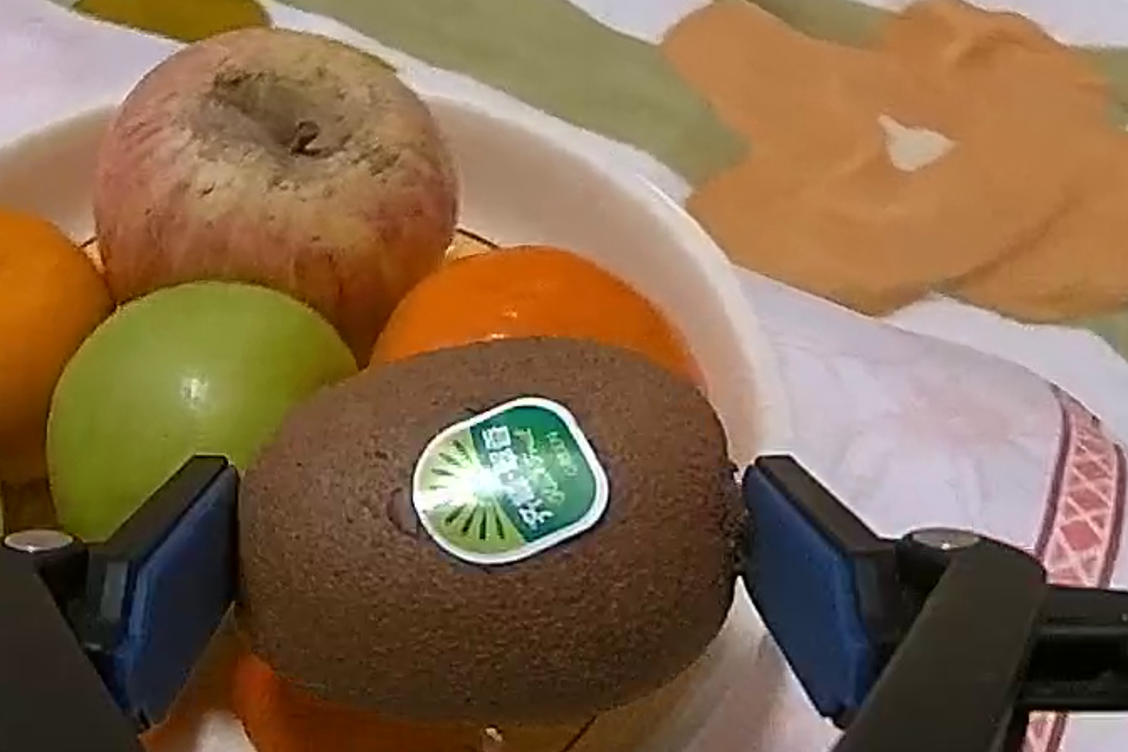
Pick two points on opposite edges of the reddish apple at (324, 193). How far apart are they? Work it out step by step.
Actual size ≈ 6.7 cm
Opposite edges: (102, 142), (454, 223)
Size in pixels = √((454 − 102)² + (223 − 142)²) = 361 px
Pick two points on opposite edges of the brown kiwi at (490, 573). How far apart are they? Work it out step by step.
Actual size ≈ 4.2 cm
Opposite edges: (490, 341), (490, 724)
Size in pixels = 724 − 341 = 383 px
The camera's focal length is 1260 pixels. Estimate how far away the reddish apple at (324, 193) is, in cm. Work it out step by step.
Depth = focal length × actual size / size in pixels = 1260 × 6.7 / 361 = 23.4 cm
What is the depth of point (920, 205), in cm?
55.7
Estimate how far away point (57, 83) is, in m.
0.341
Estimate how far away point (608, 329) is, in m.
0.204
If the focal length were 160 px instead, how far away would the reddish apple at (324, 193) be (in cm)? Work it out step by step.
Depth = focal length × actual size / size in pixels = 160 × 6.7 / 361 = 3.0 cm
